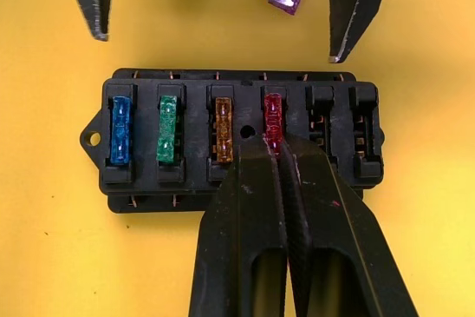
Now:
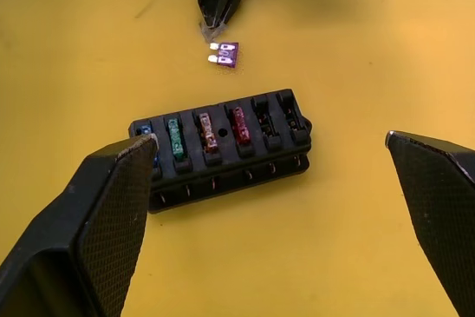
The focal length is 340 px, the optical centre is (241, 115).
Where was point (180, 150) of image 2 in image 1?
[169, 156]
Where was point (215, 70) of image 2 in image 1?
[263, 12]
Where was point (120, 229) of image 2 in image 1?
on the gripper
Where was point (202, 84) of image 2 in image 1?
[238, 30]
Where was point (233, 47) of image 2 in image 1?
out of view
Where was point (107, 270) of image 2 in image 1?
on the gripper
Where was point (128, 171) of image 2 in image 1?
on the gripper
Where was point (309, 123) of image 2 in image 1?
[384, 140]
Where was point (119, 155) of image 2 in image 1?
on the gripper
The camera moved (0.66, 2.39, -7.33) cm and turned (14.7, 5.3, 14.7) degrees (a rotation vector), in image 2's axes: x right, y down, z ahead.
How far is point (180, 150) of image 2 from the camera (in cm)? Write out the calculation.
In image 1: (169, 156)
Lens distortion: small
Without the rotation = (169, 156) rotated by (-14.7, -5.3, -14.7) degrees = (155, 274)
Shift in y = 274 - 150 = 124 px
Pixels from centre = 274 - 115 = 159 px
Depth = (focal length × move down - pixels from centre × move ahead) / shift = (340 × 2.39 - 159 × (-7.33)) / 124 = (812.6 - (-1165.47)) / 124 = 1978.07 / 124 = 16.0 cm
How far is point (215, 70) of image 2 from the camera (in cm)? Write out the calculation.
In image 1: (263, 12)
Lens distortion: small
Without the rotation = (263, 12) rotated by (-14.7, -5.3, -14.7) degrees = (217, 103)
Shift in y = 103 - 70 = 33 px
Pixels from centre = 103 - 115 = -12 px
Depth = (focal length × move down - pixels from centre × move ahead) / shift = (340 × 2.39 - (-12) × (-7.33)) / 33 = (812.6 - 87.96) / 33 = 724.64 / 33 = 22.0 cm
